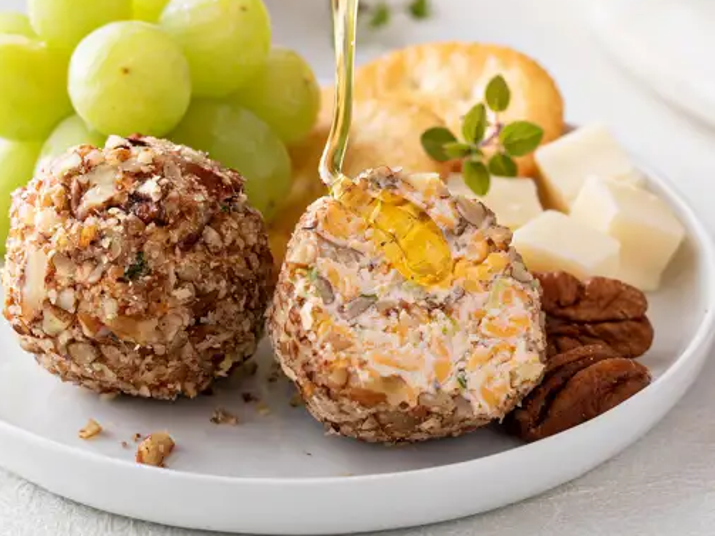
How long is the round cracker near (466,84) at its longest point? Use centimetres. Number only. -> 4.4
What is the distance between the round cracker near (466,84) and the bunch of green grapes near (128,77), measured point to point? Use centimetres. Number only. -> 8.6
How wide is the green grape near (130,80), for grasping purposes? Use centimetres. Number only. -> 2.2
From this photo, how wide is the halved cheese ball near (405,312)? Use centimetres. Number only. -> 4.8
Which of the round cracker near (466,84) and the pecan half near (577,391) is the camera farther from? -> round cracker
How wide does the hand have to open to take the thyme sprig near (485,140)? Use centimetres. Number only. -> 1.9
